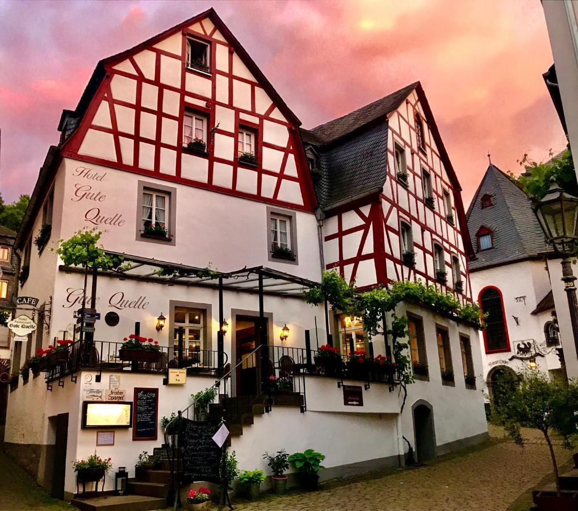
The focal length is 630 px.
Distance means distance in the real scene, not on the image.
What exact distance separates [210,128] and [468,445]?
511 inches

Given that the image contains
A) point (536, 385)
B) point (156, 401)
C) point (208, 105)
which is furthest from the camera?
point (208, 105)

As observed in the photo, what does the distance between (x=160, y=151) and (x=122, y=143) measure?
1071 millimetres

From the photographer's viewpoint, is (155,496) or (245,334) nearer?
(155,496)

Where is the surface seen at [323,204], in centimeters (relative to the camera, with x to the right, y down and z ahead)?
(109, -161, 1984)

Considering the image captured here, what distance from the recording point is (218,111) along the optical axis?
18.1m

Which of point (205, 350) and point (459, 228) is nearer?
point (205, 350)

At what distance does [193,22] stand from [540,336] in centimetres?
2345

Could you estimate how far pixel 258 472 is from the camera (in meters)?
11.7

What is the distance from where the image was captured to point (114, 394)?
12.1 meters

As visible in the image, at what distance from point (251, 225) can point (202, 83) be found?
433cm

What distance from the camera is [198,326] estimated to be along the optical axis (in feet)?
52.9

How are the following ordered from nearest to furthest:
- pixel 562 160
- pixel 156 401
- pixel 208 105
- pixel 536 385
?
pixel 562 160 → pixel 536 385 → pixel 156 401 → pixel 208 105

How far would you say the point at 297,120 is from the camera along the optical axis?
20000 millimetres

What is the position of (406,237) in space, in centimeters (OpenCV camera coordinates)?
(383, -60, 2045)

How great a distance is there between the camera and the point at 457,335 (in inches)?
874

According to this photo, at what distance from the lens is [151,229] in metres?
15.8

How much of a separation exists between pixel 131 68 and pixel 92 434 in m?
9.64

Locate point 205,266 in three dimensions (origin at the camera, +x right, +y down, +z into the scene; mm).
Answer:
(-2220, 278, 16609)

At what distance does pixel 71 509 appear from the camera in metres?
10.8

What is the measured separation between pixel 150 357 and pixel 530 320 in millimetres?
25272

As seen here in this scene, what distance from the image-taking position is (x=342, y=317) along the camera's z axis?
18.7 m

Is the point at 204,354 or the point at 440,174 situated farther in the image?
the point at 440,174
